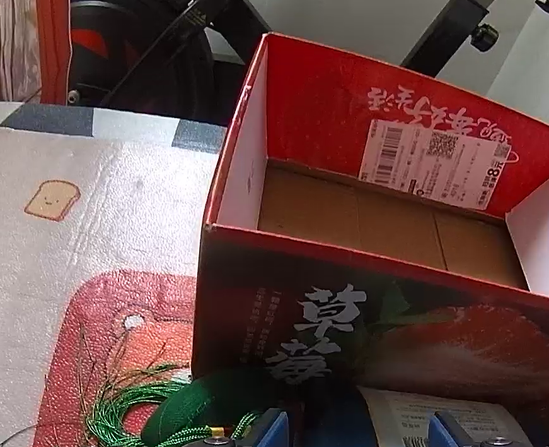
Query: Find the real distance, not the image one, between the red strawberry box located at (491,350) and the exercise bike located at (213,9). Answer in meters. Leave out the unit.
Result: 0.728
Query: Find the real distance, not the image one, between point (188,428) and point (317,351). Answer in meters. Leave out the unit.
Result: 0.078
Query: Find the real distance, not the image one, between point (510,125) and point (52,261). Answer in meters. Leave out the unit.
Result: 0.386
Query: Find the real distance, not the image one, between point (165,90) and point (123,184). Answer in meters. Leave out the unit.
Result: 0.520
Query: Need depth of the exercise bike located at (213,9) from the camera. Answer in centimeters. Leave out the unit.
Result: 75.8
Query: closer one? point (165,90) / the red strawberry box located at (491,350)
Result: red strawberry box located at (491,350)
